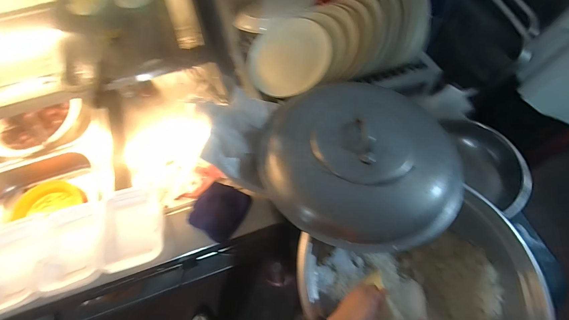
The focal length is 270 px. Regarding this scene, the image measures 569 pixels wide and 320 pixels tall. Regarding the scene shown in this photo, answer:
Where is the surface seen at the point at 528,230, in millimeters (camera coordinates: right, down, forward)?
(604, 175, 663)

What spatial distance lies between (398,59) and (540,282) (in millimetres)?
532

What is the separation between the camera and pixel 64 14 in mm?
505

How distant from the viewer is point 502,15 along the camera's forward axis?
2.529 feet

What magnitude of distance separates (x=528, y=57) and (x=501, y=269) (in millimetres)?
590

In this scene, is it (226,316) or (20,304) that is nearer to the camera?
(20,304)

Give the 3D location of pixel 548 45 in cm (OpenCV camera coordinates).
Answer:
(67.2, -29.2, 68.0)

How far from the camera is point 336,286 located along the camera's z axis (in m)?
0.589

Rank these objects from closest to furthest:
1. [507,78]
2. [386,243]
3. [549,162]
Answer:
[386,243], [507,78], [549,162]

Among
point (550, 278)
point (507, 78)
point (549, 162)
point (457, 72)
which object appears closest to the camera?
point (550, 278)

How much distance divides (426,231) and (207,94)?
493mm

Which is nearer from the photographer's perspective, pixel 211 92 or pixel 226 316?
pixel 211 92

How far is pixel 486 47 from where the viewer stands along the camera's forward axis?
33.41 inches

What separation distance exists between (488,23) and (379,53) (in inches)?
18.27

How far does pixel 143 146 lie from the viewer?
2.944ft

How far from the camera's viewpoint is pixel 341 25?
2.177 ft

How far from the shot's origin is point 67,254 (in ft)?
1.829

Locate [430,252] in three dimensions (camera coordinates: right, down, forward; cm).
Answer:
(33.8, 21.3, 61.9)

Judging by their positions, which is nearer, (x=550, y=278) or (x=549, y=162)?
(x=550, y=278)

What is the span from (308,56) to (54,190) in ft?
2.477

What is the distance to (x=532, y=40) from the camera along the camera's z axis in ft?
2.341

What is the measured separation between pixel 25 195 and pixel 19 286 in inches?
10.07

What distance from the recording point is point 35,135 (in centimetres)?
68.7
